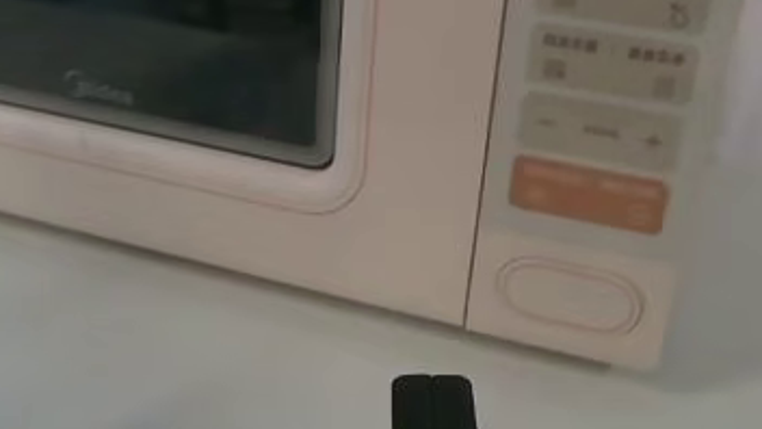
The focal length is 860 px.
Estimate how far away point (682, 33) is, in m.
0.295
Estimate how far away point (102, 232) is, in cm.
40.6
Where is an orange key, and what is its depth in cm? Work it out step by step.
Pixel: (589, 196)
Opposite edges: (511, 180), (664, 209)
Apparent size = √((664 - 511)² + (209 - 180)²) = 156 px
True size ≈ 5.8 cm
Distance = focal length × true size / apparent size = 860 × 5.8 / 156 = 32.0 cm
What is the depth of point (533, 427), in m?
0.330
